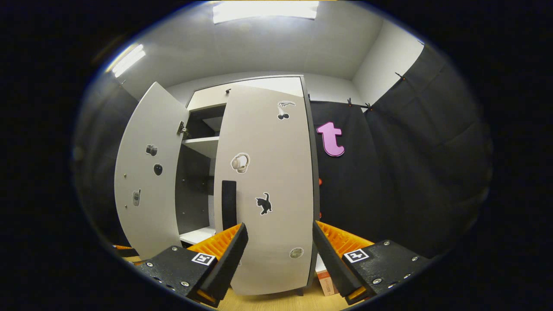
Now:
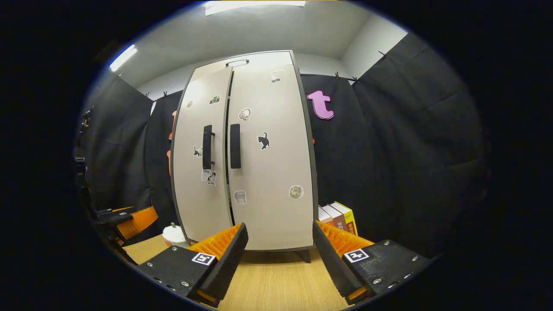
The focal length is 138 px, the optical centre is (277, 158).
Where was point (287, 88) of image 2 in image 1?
[295, 130]
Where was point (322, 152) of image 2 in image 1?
[329, 193]
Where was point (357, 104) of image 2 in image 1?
[369, 137]
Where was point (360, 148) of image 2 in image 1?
[369, 187]
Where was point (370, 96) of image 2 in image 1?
[383, 129]
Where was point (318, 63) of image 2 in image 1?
[329, 88]
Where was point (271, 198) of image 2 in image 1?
[266, 256]
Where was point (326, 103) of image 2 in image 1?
[337, 136]
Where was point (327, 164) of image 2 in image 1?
[333, 206]
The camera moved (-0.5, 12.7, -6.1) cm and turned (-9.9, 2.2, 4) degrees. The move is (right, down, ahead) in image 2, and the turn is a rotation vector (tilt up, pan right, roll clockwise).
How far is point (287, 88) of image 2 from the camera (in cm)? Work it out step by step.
Same point in image 1: (295, 130)
Lens distortion: too large to triangulate
Depth: about 45.9 cm
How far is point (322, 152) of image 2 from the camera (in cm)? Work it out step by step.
Same point in image 1: (329, 193)
Lens distortion: too large to triangulate
Depth: about 89.0 cm
